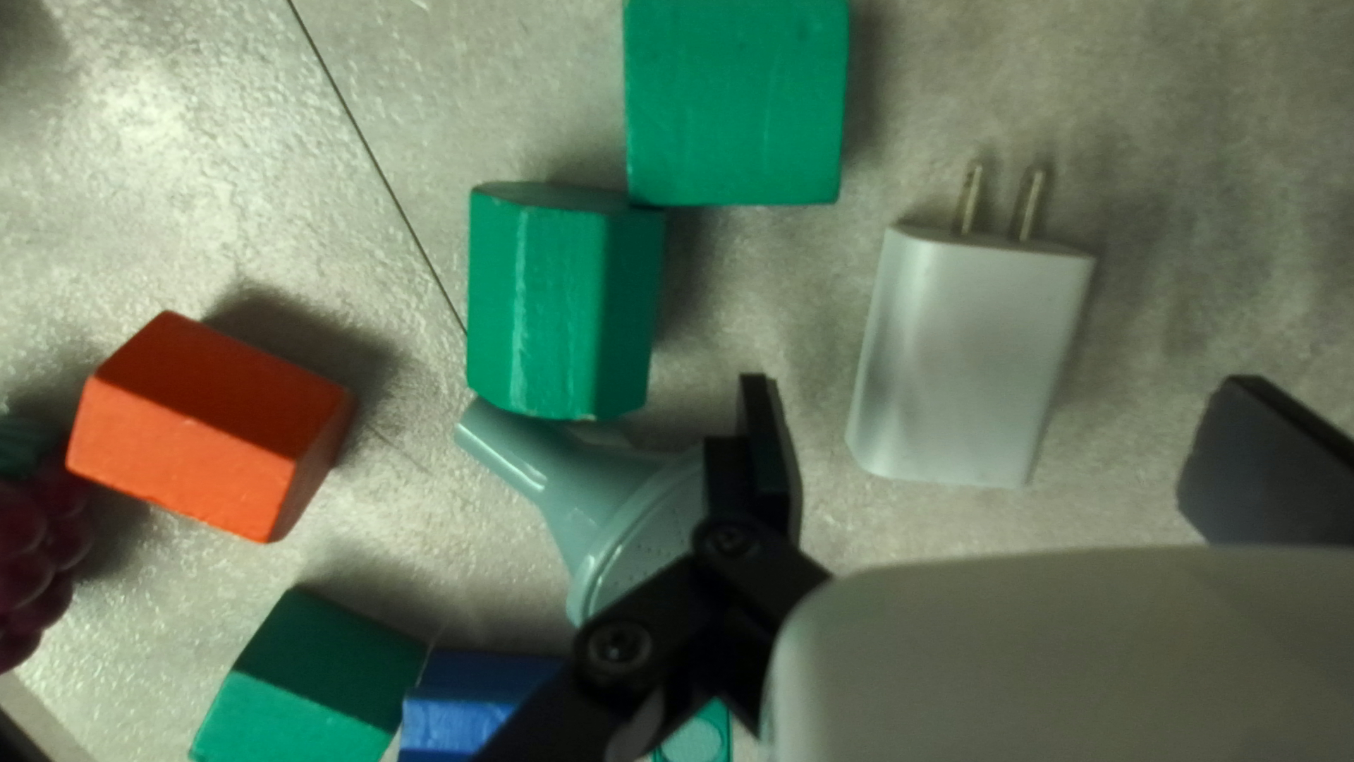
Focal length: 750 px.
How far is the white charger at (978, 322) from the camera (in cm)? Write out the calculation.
Actual size ≈ 4.2 cm
Edge pixels: (871, 301), (1071, 341)
Apparent size = √((1071 − 871)² + (341 − 301)²) = 204 px
Depth = focal length × actual size / apparent size = 750 × 4.2 / 204 = 15.4 cm
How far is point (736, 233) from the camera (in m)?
0.172
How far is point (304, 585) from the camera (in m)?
0.200
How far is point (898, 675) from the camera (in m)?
0.070
